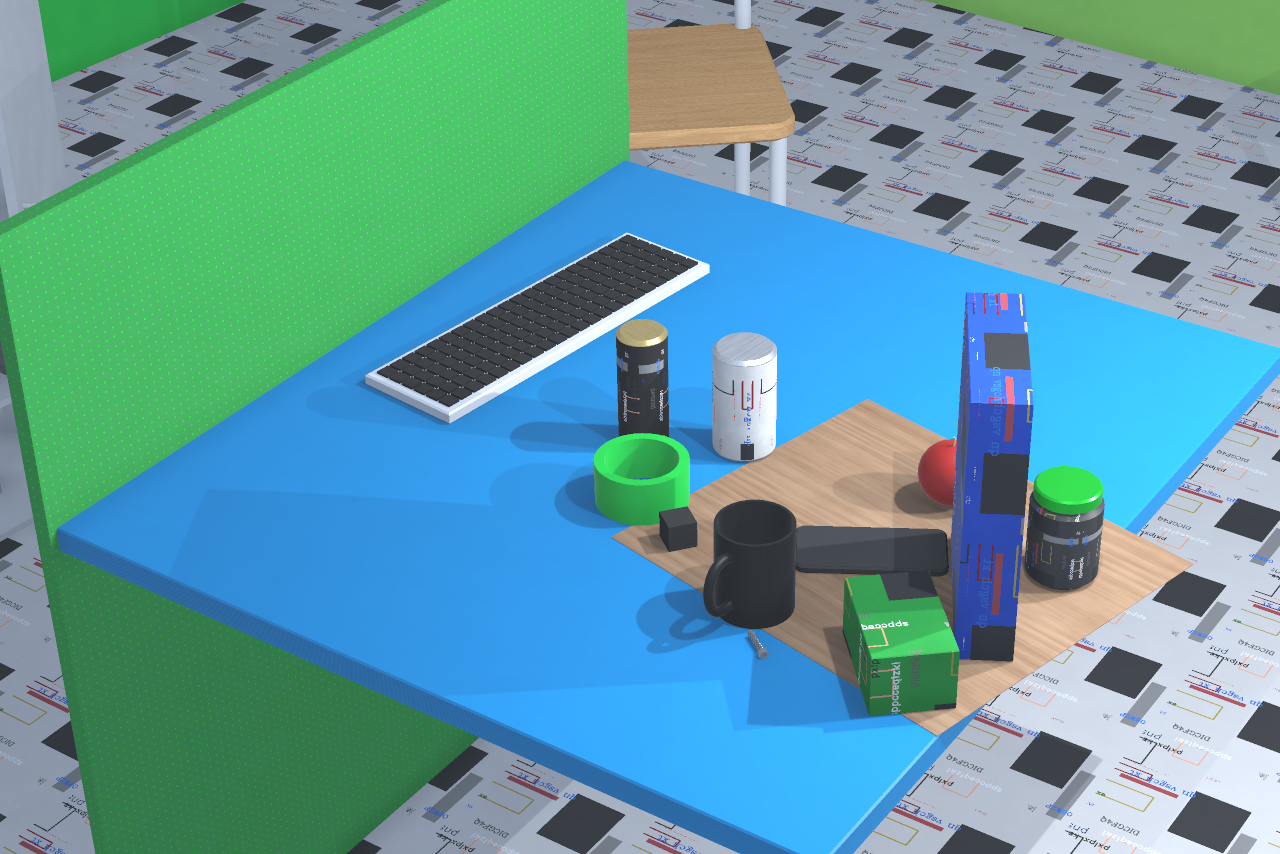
Question: is the box @ (991, 475) more distant from the lens than the keyboard @ (535, 327)
(yes/no)
Answer: No.

Question: Please compare the surface at (831, 69) and the surface at (1016, 333) and say which is nearer to the camera. Tell me briefly.
Answer: The surface at (1016, 333) is closest.

Question: Check: the mug @ (752, 565) nearer than 1 m to camera? (yes/no)
Answer: No.

Question: Judging from the image, how far is the keyboard @ (535, 327) from the box @ (991, 475)? Tell me briefly.
Answer: I'd say 0.76 m.

Question: From the camera's point of view, is the surface at (1080, 575) or the surface at (1234, 76) farther away? Tell me briefly.
Answer: The surface at (1234, 76) is the farther one.

